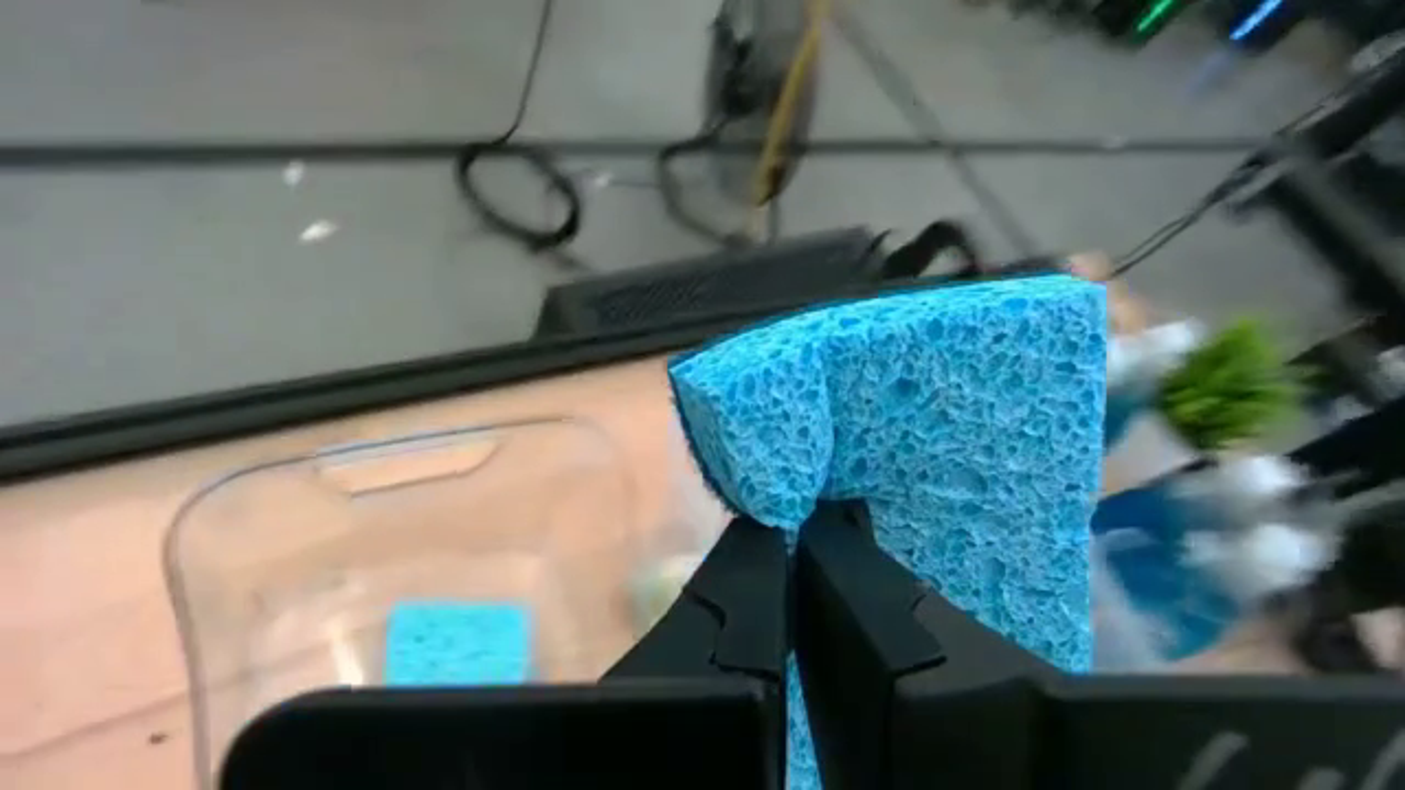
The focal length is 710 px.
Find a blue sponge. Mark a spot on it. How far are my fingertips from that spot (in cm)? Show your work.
Where the fingertips would meet: pixel (774, 526), depth ≈ 11.0 cm
Blue sponge: pixel (909, 402), depth ≈ 10.4 cm
Ahead = object depth - fingertip depth = 10.4 - 11.0 = -0.6 cm
Right of the fingertips ≈ 1.9 cm
Down from the fingertips ≈ -1.9 cm
Straight-line distance = √(ahead² + right² + down²) = √((-0.6)² + 1.9² + (-1.9)²) = 2.8 cm
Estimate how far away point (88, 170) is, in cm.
128.7
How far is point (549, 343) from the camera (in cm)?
45.1
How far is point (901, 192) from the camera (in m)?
2.38
